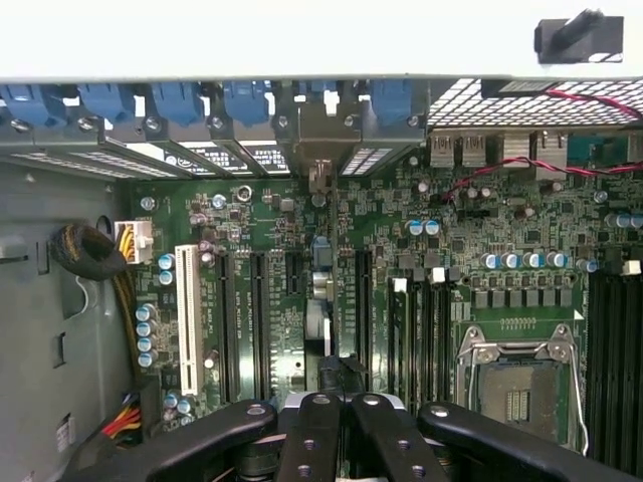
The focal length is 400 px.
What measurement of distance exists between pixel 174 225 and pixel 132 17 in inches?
6.39

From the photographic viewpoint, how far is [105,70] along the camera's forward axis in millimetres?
81

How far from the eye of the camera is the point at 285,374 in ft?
0.781

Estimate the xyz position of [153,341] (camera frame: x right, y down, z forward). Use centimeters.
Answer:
(-9.8, 5.6, 23.1)

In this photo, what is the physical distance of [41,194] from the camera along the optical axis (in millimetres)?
165

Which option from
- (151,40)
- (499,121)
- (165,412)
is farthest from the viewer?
(165,412)

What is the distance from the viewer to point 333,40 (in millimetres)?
82

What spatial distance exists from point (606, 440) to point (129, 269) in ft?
1.017

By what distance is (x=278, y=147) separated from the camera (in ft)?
0.463

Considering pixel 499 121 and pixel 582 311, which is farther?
pixel 582 311

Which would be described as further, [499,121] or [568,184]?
[568,184]

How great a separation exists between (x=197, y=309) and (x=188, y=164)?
0.290ft

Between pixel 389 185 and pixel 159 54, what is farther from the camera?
pixel 389 185

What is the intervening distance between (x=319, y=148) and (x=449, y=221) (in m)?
0.127

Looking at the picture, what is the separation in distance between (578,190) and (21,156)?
27.9 centimetres

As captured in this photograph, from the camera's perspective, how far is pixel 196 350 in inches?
8.90

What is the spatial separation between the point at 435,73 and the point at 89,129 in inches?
4.07

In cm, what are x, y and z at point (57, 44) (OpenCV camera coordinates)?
(-5.4, -4.1, 8.0)

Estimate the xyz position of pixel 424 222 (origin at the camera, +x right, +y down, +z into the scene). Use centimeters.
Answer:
(6.1, -1.4, 23.4)

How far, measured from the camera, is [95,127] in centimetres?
12.2

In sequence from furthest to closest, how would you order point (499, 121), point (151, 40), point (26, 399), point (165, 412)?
point (165, 412), point (499, 121), point (26, 399), point (151, 40)

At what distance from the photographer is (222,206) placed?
0.758ft

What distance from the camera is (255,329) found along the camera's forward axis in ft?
0.774
